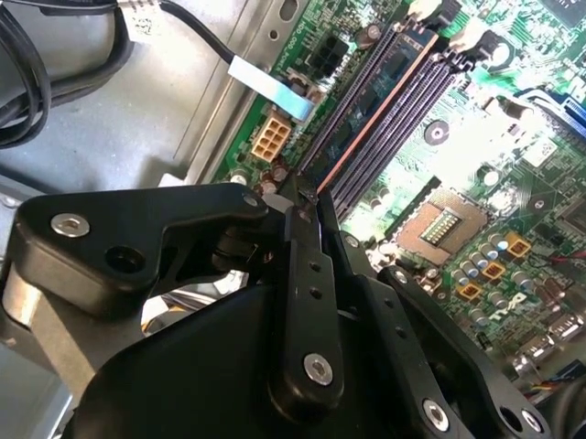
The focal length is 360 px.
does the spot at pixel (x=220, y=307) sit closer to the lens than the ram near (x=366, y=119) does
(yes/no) yes
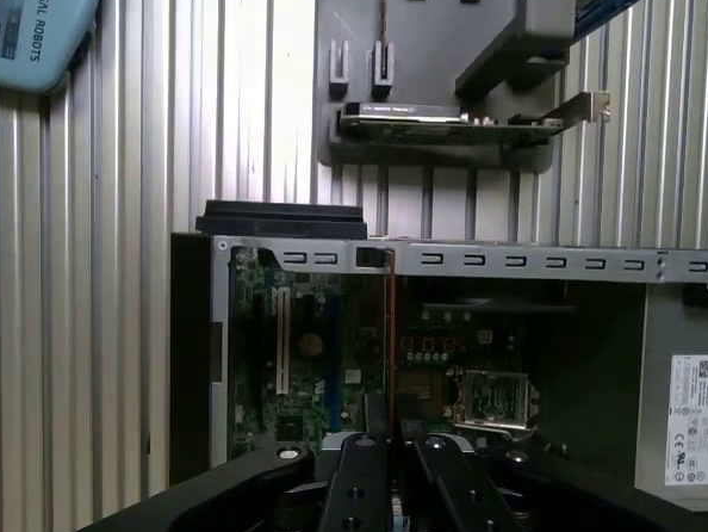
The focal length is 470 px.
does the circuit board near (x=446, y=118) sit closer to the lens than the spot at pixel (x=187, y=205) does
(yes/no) yes
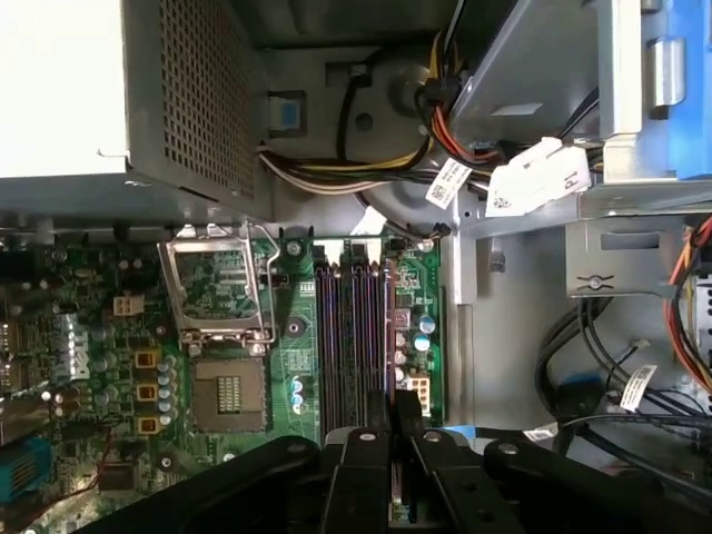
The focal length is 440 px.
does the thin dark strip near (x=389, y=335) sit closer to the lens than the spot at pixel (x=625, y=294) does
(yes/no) no
